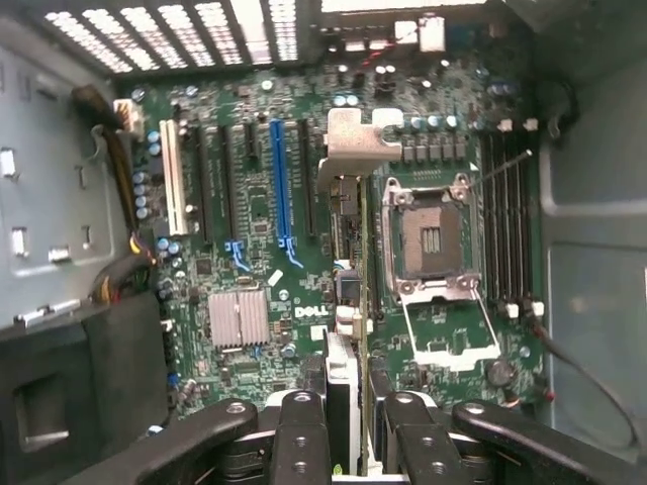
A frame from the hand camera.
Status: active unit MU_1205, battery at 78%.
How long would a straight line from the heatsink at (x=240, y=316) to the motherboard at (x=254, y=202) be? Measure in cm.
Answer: 9.0
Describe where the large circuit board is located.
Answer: It is mounted inside an open computer case.
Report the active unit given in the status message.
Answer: The active unit is MU_1205.
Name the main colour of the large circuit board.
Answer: Green
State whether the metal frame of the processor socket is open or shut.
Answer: The metal frame of the processor socket is open.
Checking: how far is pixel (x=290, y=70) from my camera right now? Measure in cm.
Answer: 30.9
